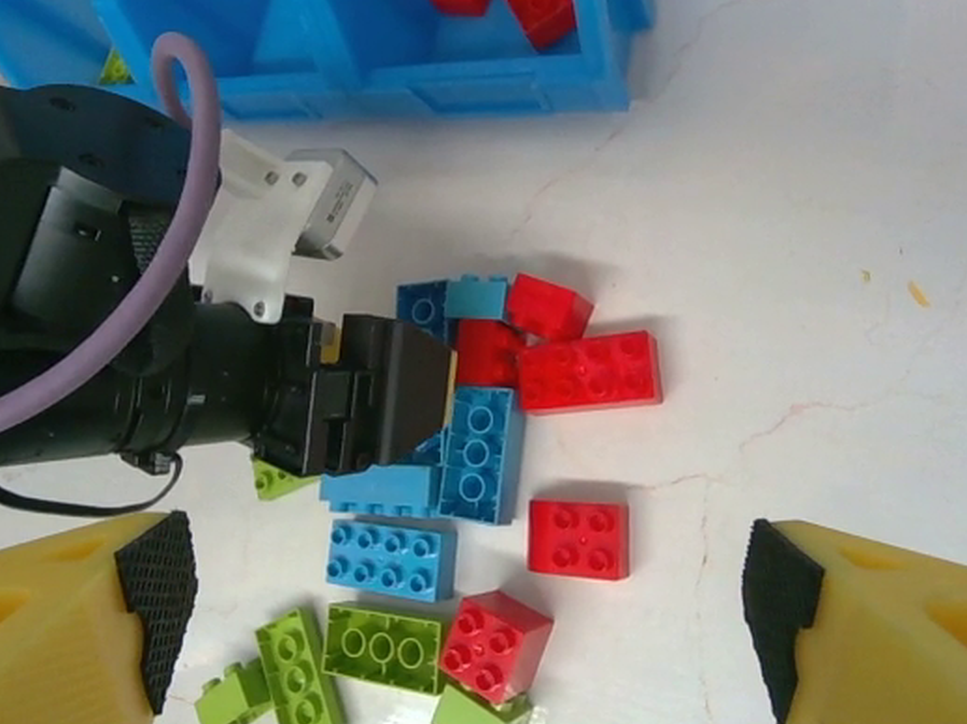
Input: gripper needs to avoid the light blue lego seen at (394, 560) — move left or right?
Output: right
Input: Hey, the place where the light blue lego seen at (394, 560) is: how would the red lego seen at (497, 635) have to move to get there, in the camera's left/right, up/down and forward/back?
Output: left: 0.047 metres, up: 0.011 metres, forward: 0.054 metres
